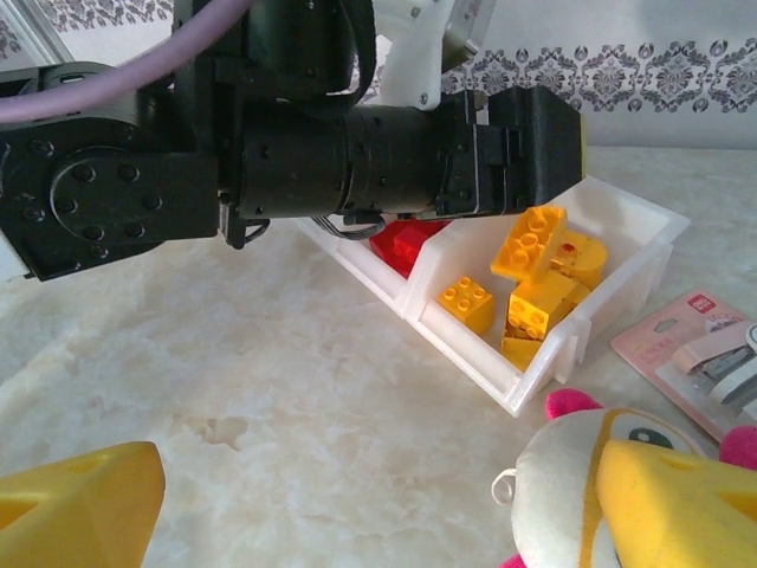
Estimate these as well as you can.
Operator: Would moving the gripper leftward in the image take it from the yellow-orange bricks located at [466, 303] toward the pink packet located at [698, 342]?
Robot: No.
Operator: Is the pink packet located at [698, 342] lost if only the left half of the frame is kept?
Robot: Yes.
